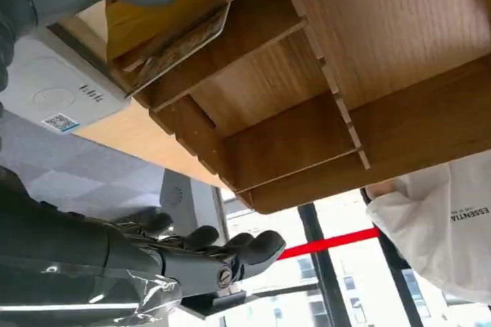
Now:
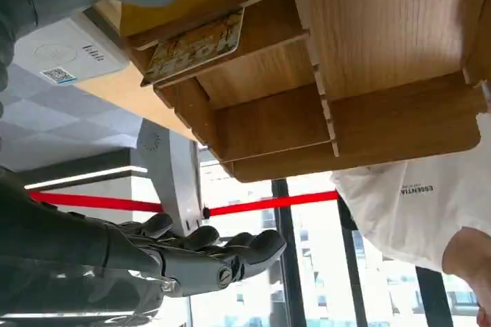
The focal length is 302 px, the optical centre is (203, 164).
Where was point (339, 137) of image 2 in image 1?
[365, 146]
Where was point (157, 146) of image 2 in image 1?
[181, 200]
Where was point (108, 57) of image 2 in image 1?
[107, 96]
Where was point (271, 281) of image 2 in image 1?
out of view
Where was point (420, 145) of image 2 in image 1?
[467, 140]
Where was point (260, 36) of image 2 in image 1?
[254, 36]
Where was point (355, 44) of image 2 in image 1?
[363, 39]
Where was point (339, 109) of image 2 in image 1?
[359, 118]
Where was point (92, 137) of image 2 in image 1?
[118, 200]
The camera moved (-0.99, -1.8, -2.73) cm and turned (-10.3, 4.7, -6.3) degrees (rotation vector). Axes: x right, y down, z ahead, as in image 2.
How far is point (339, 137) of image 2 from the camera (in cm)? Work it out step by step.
In image 1: (365, 146)
Lens distortion: small
Without the rotation = (365, 146) rotated by (10.3, -4.7, 6.3) degrees = (341, 109)
Shift in y = 109 - 137 = -28 px
Pixels from centre = 109 - 164 = -55 px
Depth = (focal length * move down - pixels from centre * move ahead) / shift = (302 * (-1.8) - (-55) * (-2.73)) / (-28) = (-543.6 - 150.15) / (-28) = -693.75 / (-28) = 24.8 cm
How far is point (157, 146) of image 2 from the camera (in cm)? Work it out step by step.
In image 1: (181, 200)
Lens distortion: small
Without the rotation = (181, 200) rotated by (10.3, -4.7, 6.3) degrees = (155, 142)
Shift in y = 142 - 146 = -4 px, too small to triangulate
Depth by eye ≈ 142.7 cm
